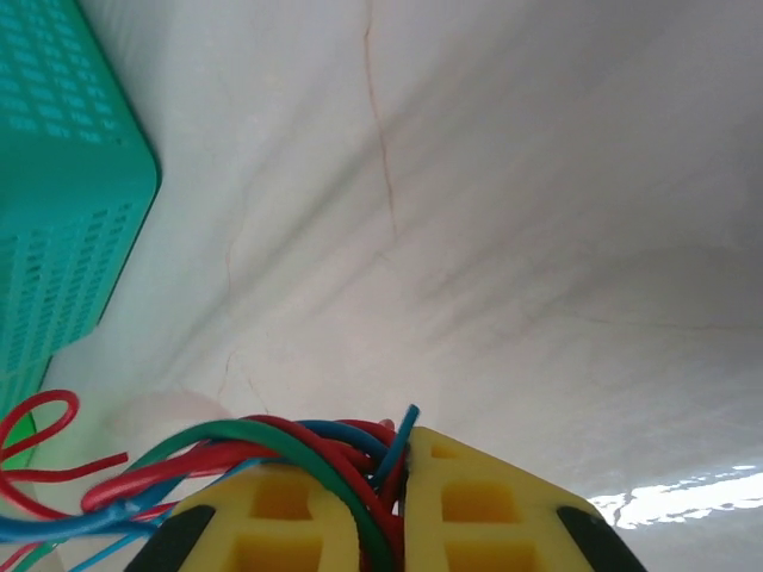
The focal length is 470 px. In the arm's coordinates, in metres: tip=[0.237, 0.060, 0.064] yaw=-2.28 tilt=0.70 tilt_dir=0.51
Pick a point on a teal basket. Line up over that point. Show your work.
Teal basket: at (78, 167)
Spot straight below the gripper: (507, 364)
Offset right in the image: about -0.187 m
Offset up in the image: about 0.057 m
Image right, in the arm's axes = (cos(yaw), sin(yaw)) = (cos(-2.28), sin(-2.28)) = (-0.651, -0.759)
Image up, in the arm's axes = (-sin(yaw), cos(yaw)) = (0.759, -0.651)
Move = offset right * image right + offset up * image up = -0.187 * (-0.651, -0.759) + 0.057 * (0.759, -0.651) = (0.165, 0.105) m
New position = tip + move = (0.237, 0.060) + (0.165, 0.105) = (0.402, 0.165) m
Length of the move = sqrt(0.165^2 + 0.105^2) = 0.196 m
Already lined up (within 0.02 m)? 0.196 >= 0.02, so no
